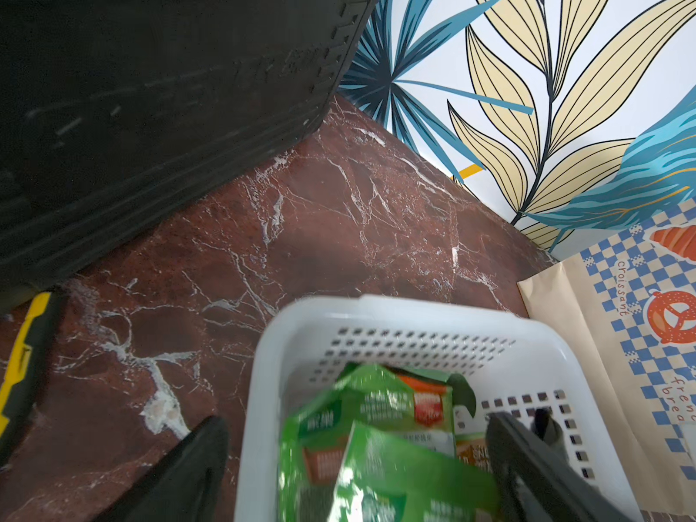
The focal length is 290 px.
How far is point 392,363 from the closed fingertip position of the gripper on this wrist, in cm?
13.3

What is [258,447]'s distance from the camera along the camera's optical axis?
0.128 metres

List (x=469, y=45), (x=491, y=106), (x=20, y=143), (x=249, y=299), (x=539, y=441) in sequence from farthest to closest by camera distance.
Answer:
(x=491, y=106), (x=469, y=45), (x=249, y=299), (x=20, y=143), (x=539, y=441)

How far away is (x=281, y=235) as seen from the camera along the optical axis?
1.006ft

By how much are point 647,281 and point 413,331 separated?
321 mm

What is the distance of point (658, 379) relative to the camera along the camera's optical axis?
0.301 m

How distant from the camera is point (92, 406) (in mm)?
189

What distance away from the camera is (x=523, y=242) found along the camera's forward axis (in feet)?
1.786

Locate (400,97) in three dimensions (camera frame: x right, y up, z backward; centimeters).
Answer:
(8.7, 25.3, -47.9)

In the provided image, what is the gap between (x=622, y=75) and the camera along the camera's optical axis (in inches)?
15.11

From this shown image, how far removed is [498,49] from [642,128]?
0.247m

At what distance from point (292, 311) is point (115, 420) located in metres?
0.138

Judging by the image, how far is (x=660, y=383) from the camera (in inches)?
11.78

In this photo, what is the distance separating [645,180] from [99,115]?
0.695 meters

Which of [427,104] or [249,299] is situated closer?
[249,299]

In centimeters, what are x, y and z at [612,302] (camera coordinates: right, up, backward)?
(32.5, -4.8, -34.8)

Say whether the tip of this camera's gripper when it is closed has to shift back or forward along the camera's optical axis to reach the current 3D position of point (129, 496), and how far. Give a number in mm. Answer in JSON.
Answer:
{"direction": "back", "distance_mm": 32}

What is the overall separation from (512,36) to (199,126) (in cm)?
42.3

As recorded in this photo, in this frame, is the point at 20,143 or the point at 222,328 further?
the point at 222,328

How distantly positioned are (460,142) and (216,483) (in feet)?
1.781

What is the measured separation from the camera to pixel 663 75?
372mm

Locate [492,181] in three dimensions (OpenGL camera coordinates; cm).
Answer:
(27.1, 14.0, -53.9)

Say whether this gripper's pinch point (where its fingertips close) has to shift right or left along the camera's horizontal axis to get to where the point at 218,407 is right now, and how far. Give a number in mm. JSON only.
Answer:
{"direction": "left", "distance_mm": 98}

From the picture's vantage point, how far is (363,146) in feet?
1.443

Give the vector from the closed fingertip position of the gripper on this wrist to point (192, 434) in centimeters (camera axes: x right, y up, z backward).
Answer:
(-4.7, 0.5, 1.2)

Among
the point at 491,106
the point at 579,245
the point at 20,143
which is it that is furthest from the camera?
the point at 579,245
